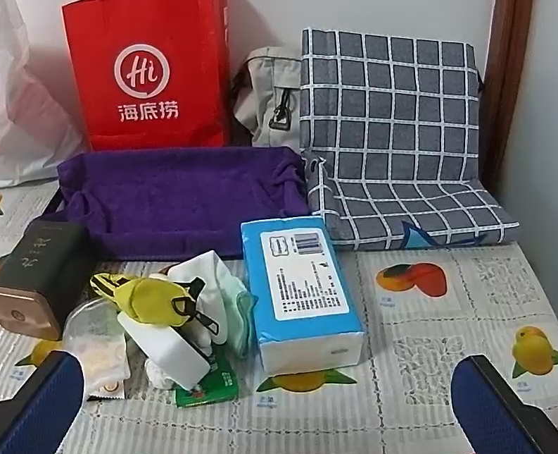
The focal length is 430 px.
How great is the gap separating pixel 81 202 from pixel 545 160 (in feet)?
2.389

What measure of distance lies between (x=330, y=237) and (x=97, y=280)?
0.233 m

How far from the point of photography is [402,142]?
591mm

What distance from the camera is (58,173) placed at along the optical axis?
1.914ft

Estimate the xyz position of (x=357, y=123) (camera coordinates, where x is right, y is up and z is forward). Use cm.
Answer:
(10.7, 14.2, 57.5)

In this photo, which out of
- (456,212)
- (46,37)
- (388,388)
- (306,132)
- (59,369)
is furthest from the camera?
(46,37)

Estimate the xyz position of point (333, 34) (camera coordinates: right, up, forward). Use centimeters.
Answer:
(7.7, 26.7, 55.8)

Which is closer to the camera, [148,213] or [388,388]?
[388,388]

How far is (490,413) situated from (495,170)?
810 millimetres

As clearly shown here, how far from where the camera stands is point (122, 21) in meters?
0.540

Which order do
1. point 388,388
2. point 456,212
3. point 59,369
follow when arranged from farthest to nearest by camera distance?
point 456,212 → point 388,388 → point 59,369

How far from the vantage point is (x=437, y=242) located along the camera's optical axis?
505 millimetres

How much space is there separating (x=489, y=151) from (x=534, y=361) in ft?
1.674

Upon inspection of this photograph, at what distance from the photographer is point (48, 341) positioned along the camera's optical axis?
397 mm

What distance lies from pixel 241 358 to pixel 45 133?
0.473m

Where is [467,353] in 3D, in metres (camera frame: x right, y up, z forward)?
(0.189, -0.125, 0.392)

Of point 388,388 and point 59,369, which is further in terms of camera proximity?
point 388,388

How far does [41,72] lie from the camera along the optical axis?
68.4 centimetres

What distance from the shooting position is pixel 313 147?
0.578 meters

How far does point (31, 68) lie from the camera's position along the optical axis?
676mm

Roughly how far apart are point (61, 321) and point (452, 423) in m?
0.391

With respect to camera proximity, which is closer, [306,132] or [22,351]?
[22,351]

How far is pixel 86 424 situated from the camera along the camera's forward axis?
1.067 feet
